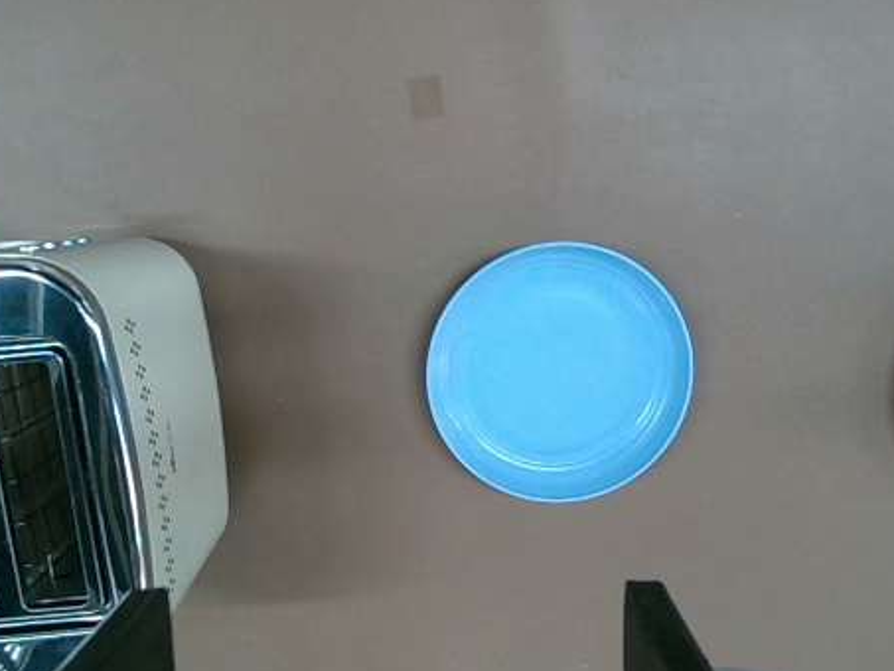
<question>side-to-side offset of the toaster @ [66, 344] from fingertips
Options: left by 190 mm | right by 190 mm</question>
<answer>left by 190 mm</answer>
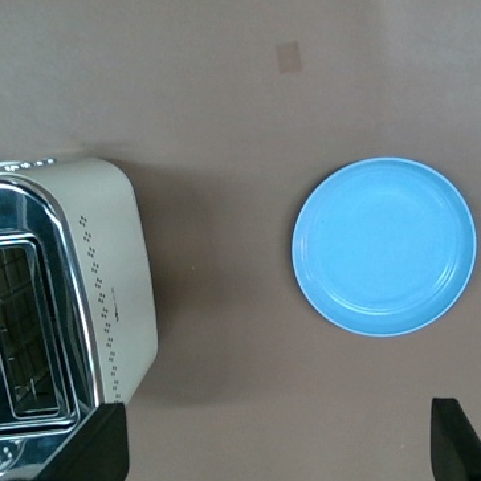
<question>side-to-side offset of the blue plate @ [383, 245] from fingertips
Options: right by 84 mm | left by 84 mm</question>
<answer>right by 84 mm</answer>
